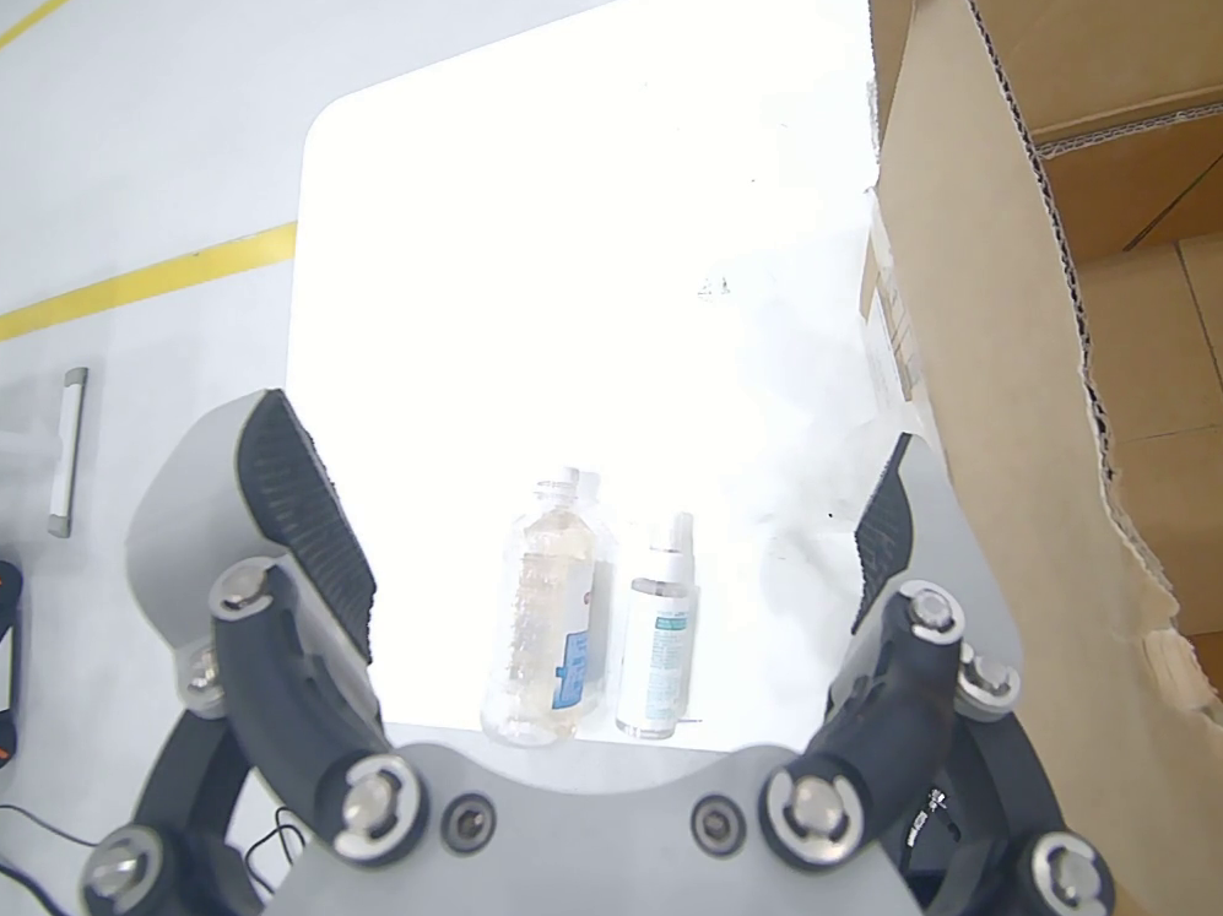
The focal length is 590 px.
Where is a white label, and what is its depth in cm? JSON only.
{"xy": [660, 623], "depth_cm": 36.8}
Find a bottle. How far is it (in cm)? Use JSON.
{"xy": [535, 690], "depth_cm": 37.1}
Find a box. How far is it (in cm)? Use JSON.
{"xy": [1135, 277], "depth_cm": 33.4}
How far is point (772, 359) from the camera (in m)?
0.378
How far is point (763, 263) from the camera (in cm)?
38.6
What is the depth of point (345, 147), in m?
0.528
